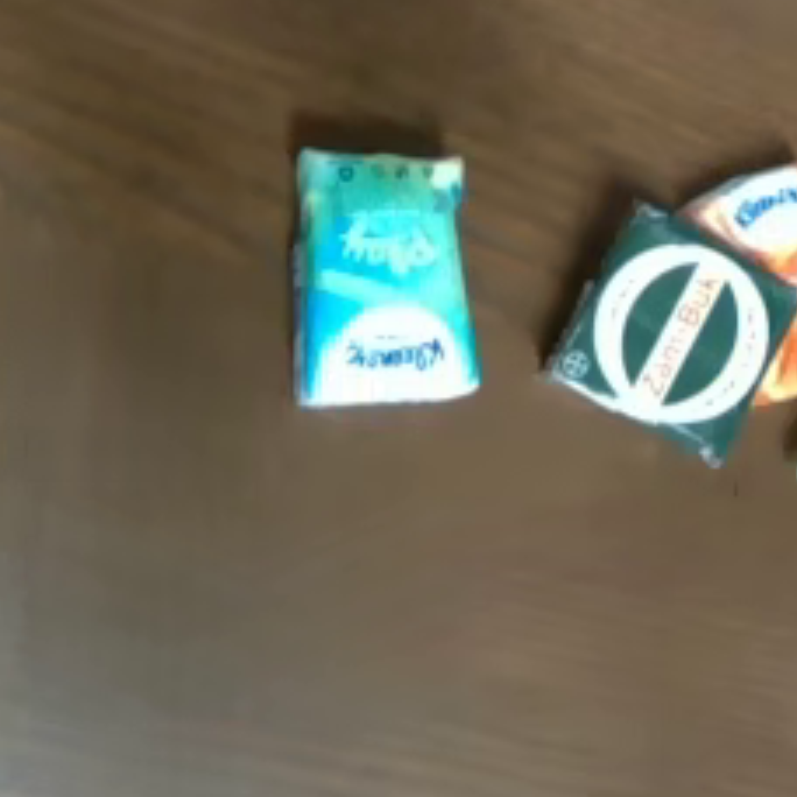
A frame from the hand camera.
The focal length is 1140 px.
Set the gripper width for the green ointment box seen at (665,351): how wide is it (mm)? Looks like 61 millimeters.
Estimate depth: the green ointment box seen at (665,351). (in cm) That's 35.5 centimeters.
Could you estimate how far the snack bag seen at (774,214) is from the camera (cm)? The depth is 38.7 centimeters.
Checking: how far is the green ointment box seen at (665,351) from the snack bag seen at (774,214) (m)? 0.068 meters or so.
